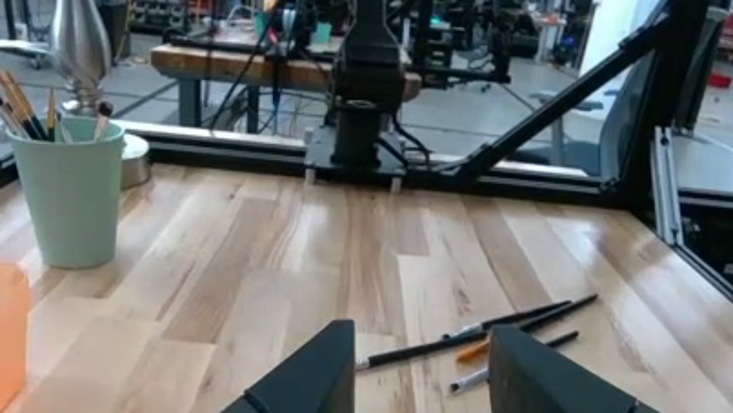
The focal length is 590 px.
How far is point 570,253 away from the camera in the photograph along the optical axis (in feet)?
2.04

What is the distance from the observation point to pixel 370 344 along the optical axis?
16.59 inches

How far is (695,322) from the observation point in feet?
1.65

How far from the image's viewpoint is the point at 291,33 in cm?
213.4

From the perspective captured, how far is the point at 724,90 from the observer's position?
14.666ft

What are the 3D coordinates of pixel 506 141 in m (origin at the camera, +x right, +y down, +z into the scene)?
(0.179, -0.082, 0.761)

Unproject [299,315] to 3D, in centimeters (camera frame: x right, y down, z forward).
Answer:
(-5.2, 8.4, 45.0)

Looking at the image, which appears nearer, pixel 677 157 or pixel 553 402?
pixel 553 402

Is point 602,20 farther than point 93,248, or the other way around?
point 602,20

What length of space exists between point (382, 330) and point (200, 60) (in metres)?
1.67

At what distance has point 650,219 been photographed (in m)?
0.76

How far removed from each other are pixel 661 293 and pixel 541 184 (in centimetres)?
26.2

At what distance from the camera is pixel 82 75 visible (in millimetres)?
620

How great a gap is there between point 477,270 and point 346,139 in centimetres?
27.4

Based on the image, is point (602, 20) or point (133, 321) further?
point (602, 20)

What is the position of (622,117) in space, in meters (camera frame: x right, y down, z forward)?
(0.338, -0.116, 0.784)

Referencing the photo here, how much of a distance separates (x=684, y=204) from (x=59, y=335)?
0.75 m

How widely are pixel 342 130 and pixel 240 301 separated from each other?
340 mm

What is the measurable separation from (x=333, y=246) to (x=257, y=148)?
29.4cm

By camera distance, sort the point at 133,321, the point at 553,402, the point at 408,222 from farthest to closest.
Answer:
the point at 408,222 > the point at 133,321 > the point at 553,402

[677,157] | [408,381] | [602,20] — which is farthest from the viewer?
[602,20]

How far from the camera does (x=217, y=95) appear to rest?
86.60 inches

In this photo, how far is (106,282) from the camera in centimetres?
46.6
